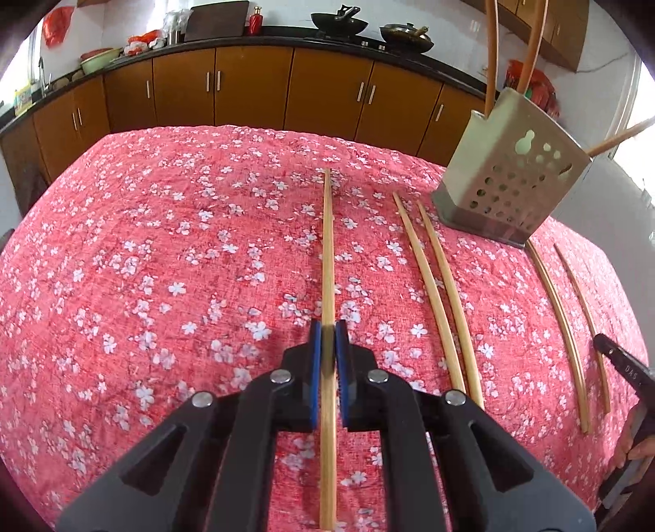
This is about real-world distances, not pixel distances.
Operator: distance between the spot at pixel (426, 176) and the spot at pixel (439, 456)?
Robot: About 286 mm.
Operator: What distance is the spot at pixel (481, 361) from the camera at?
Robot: About 132 mm.
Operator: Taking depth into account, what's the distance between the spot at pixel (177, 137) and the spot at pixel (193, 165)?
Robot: About 91 mm.
